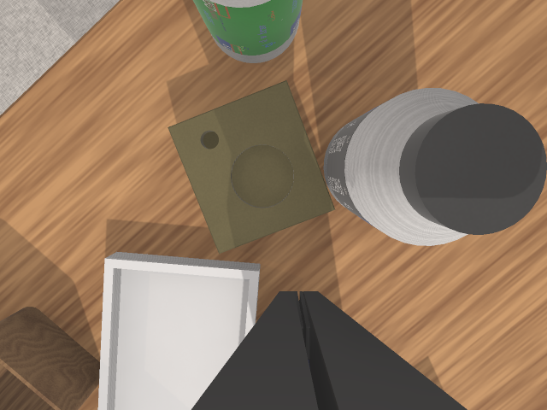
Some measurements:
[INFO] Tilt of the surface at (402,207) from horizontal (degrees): 63
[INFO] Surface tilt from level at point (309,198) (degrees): 0
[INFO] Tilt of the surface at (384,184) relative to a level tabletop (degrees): 63
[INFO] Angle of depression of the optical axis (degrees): 84
